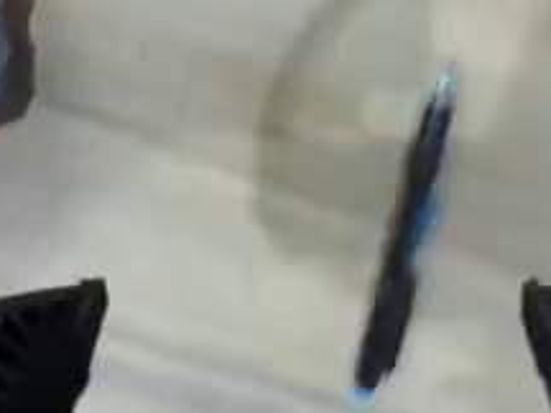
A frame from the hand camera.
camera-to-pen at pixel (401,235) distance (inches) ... 14.9
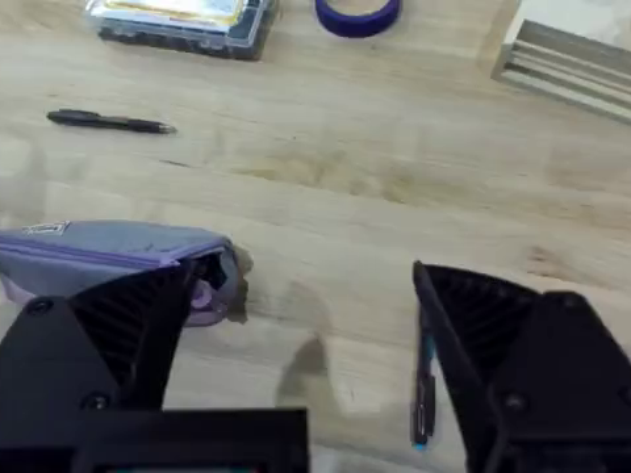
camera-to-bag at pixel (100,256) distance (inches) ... 14.4
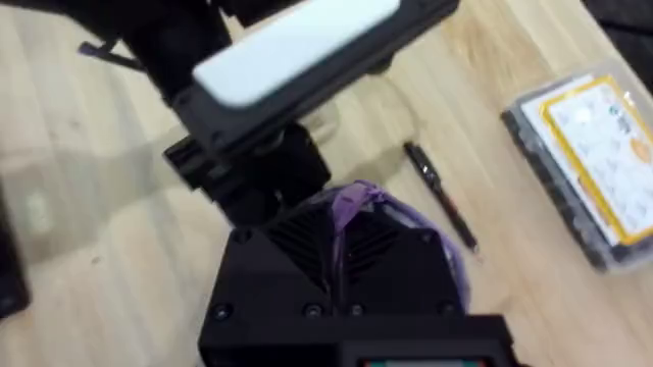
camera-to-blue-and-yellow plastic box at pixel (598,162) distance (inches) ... 14.5
